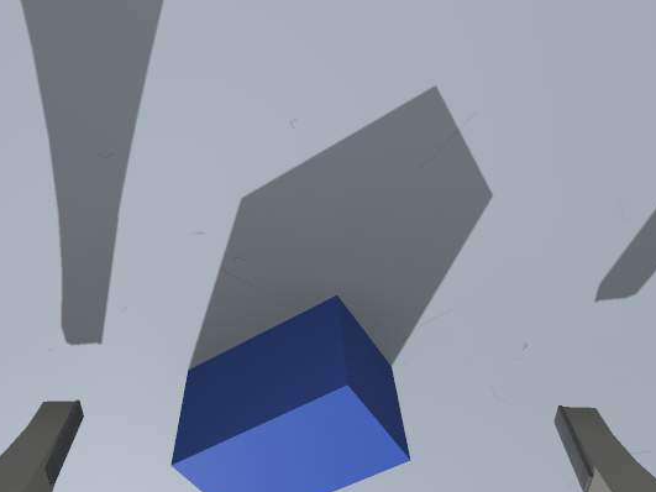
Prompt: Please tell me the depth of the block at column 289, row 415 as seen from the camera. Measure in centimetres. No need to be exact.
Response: 11cm

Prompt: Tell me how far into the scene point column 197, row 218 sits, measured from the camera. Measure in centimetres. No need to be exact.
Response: 11cm

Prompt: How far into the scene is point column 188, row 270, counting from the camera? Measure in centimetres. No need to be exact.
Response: 12cm

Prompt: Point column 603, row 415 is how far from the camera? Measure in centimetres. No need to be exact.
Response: 15cm

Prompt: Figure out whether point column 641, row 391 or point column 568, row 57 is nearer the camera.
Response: point column 568, row 57

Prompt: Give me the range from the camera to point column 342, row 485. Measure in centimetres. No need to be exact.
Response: 12cm

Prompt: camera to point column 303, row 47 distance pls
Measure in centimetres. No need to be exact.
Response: 10cm

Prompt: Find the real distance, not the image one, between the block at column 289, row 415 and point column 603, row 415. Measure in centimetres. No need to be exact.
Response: 8cm

